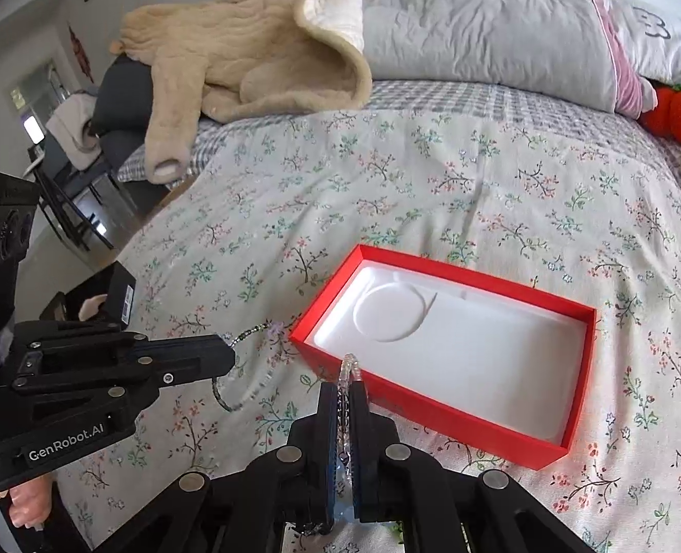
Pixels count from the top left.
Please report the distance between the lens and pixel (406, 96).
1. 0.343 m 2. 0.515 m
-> 2. 0.515 m
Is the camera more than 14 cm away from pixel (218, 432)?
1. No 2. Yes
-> 2. Yes
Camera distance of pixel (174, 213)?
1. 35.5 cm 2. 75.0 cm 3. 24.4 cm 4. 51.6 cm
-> 4. 51.6 cm
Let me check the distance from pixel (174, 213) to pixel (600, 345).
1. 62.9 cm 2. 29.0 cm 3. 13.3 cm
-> 1. 62.9 cm
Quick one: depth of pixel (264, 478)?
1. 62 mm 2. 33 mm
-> 1. 62 mm
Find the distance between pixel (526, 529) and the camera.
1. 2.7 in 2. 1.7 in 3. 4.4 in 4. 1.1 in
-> 2. 1.7 in
